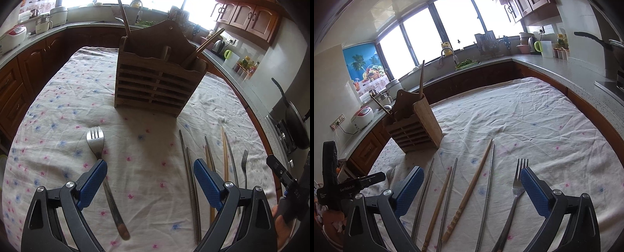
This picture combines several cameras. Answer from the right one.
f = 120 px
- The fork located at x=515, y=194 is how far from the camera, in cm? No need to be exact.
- 16 cm from the camera.
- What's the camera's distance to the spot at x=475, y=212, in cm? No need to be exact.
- That's 16 cm.
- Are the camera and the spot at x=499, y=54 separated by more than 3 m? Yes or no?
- No.
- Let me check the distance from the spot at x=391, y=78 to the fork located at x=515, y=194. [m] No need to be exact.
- approx 2.71 m
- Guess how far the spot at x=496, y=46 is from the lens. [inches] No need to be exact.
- Its depth is about 48 in.
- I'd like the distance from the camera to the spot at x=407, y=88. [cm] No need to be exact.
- About 187 cm from the camera.
